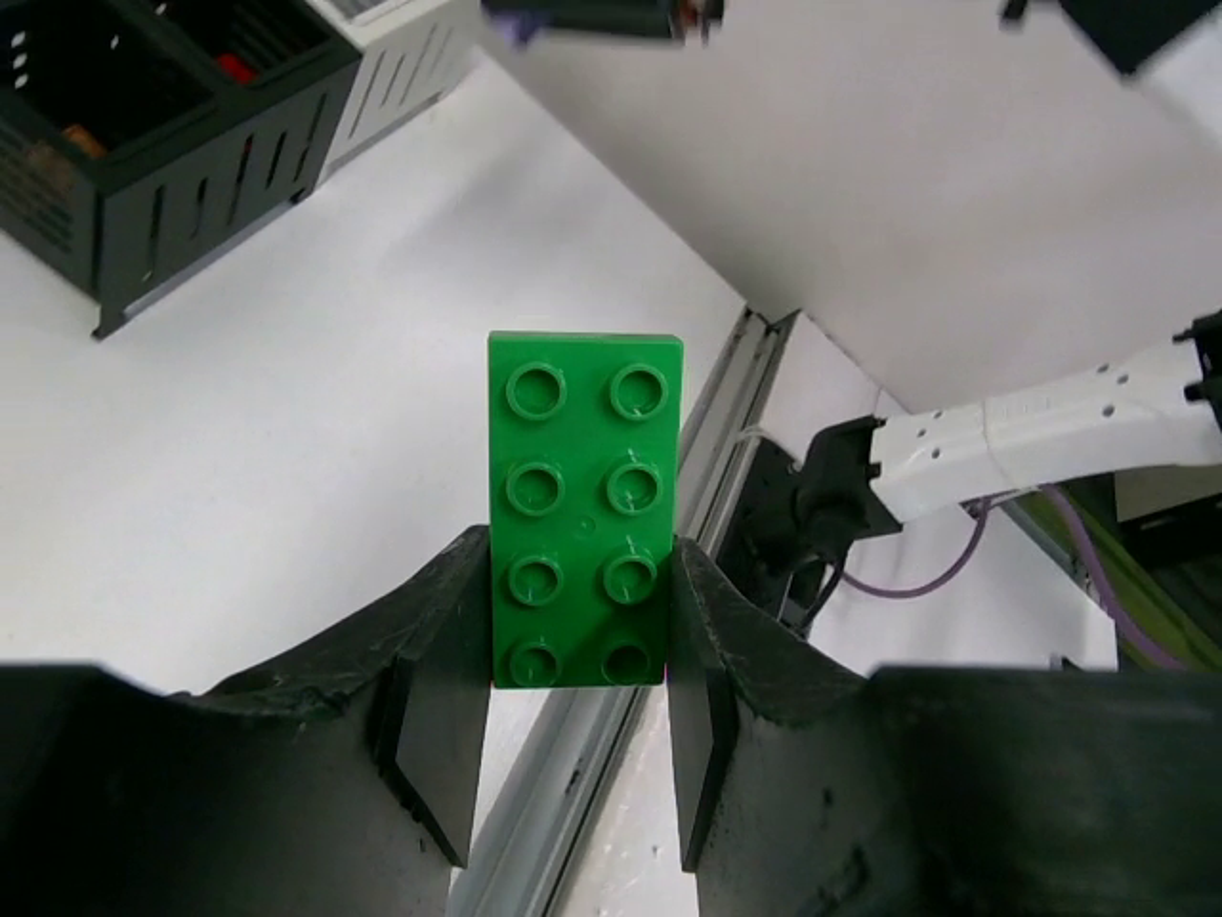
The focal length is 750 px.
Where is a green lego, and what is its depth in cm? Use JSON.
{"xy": [583, 405], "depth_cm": 12.7}
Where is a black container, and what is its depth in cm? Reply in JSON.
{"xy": [172, 132], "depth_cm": 35.2}
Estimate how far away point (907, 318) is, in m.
0.78
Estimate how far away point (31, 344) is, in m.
0.40
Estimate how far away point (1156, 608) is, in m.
3.06
